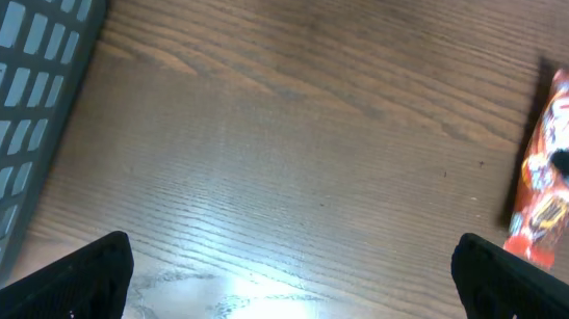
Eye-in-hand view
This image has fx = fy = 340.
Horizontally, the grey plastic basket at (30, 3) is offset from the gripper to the left.
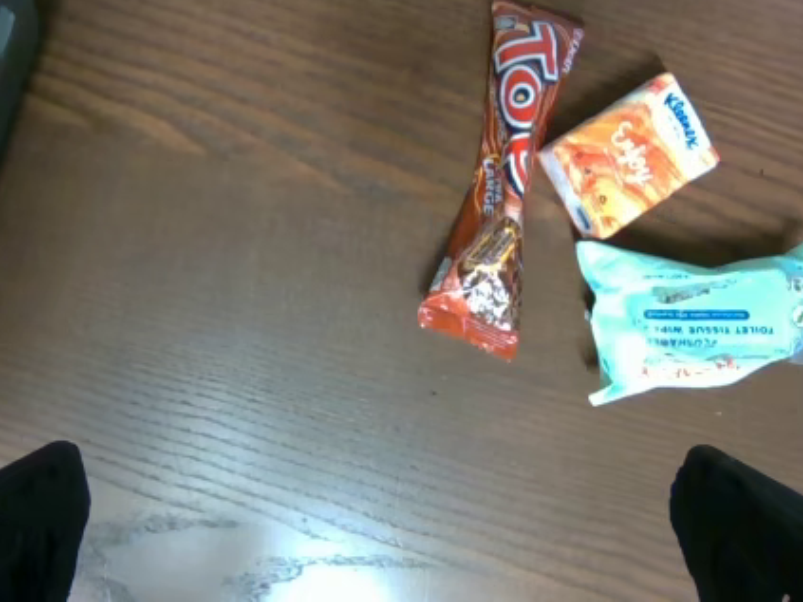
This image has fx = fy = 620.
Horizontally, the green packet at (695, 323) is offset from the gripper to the right.
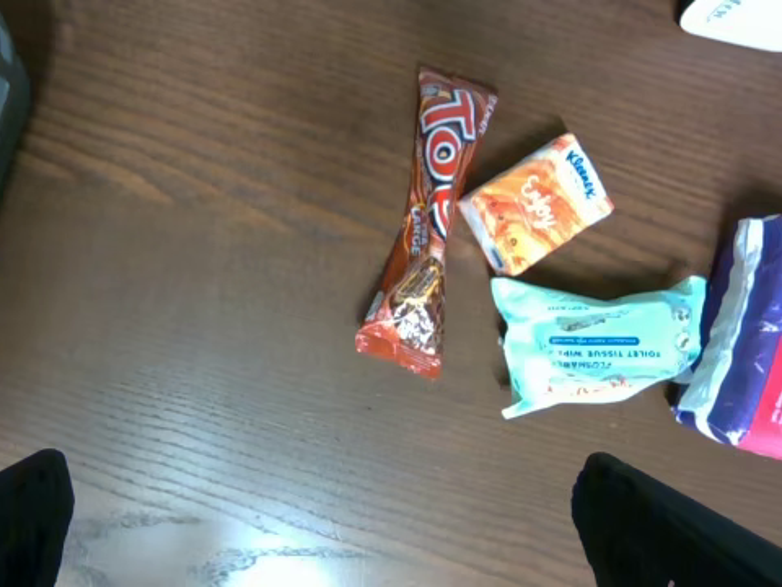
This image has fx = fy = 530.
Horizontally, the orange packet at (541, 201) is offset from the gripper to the right.
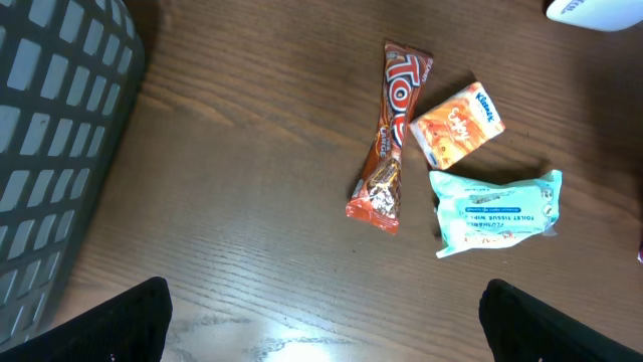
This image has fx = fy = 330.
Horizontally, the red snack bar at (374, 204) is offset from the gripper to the right.
